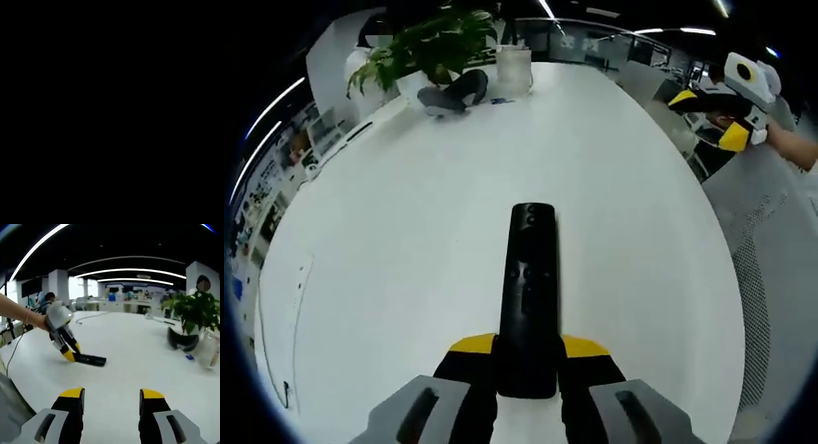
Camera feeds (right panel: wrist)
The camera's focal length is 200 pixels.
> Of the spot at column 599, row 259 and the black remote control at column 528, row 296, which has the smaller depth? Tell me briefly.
The black remote control at column 528, row 296 is in front.
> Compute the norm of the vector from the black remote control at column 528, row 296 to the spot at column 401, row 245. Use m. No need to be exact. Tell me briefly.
About 0.14 m, straight-line.
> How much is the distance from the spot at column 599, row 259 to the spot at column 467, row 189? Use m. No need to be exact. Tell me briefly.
I get 0.15 m.
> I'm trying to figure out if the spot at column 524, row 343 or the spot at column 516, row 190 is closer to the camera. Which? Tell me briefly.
The spot at column 524, row 343.
